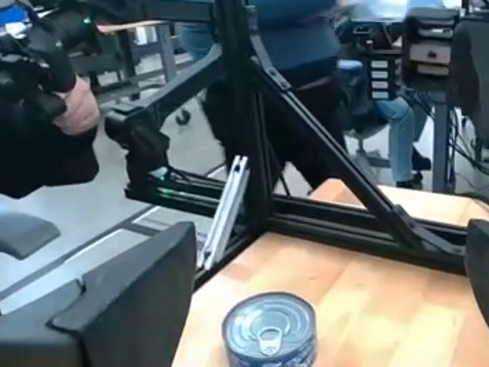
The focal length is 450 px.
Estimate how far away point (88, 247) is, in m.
2.249
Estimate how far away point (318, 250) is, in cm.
56.3
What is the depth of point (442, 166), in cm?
178.5
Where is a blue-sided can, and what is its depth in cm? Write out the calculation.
Location: (269, 334)
Opposite edges: (223, 338), (316, 338)
Apparent size = 316 - 223 = 93 px
Actual size ≈ 8.0 cm
Depth = focal length * actual size / apparent size = 450 * 8.0 / 93 = 38.7 cm
